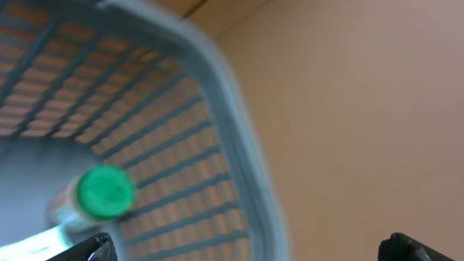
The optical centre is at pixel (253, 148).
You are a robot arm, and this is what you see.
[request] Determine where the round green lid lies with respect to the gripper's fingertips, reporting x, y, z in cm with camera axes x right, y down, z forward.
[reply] -17.7, 1.1, 24.6
